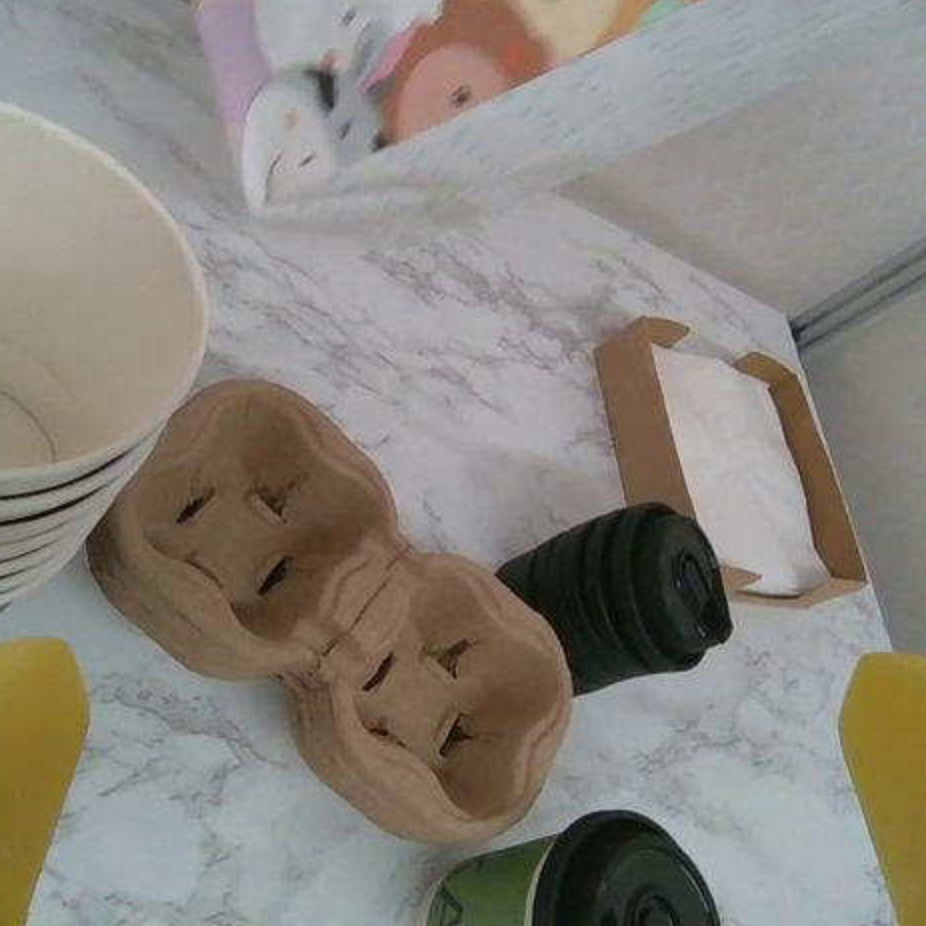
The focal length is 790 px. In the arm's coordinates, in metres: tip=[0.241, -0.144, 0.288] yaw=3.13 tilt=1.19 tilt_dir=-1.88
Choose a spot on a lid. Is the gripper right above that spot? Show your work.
Lid: at (617, 871)
Spot straight below the gripper: (20, 850)
Gap right in the picture: about 0.180 m
Gap up in the picture: about -0.003 m
Picture right, in the arm's axes = (cos(yaw), sin(yaw)) = (cos(3.13), sin(3.13)) = (-1.000, 0.012)
Picture up, in the arm's axes = (-sin(yaw), cos(yaw)) = (-0.012, -1.000)
Move = gap right * picture right + gap up * picture up = 0.180 * (-1.000, 0.012) + (-0.003) * (-0.012, -1.000) = (-0.180, 0.005) m
New position = tip + move = (0.241, -0.144) + (-0.180, 0.005) = (0.061, -0.139) m
Distance to move = sqrt((-0.180)^2 + 0.005^2) = 0.180 m
Lined up (within 0.02 m)? 0.180 >= 0.02, so no
